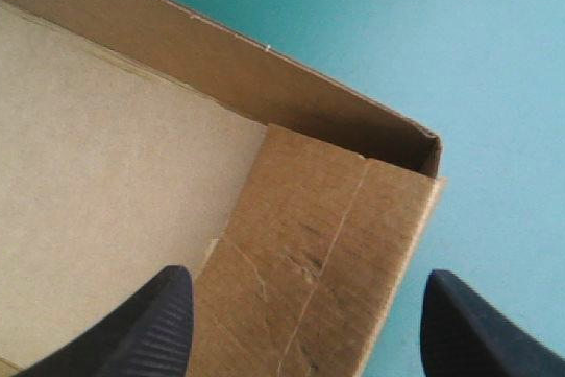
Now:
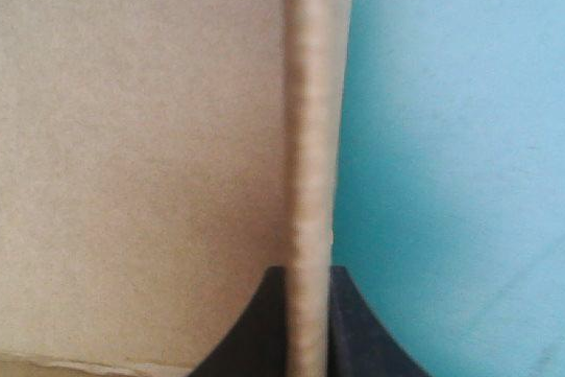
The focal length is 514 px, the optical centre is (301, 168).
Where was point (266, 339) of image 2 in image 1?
on the gripper
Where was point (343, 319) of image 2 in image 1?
on the gripper
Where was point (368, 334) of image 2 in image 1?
on the gripper
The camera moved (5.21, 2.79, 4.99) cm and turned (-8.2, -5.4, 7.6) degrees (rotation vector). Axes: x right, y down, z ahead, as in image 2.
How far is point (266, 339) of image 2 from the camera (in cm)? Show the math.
Match in image 1: it moves with the camera, so can't triangulate
Depth by eye ~ 8.6 cm
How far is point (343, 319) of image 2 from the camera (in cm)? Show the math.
Match in image 1: it moves with the camera, so can't triangulate
Depth by eye ~ 9.3 cm
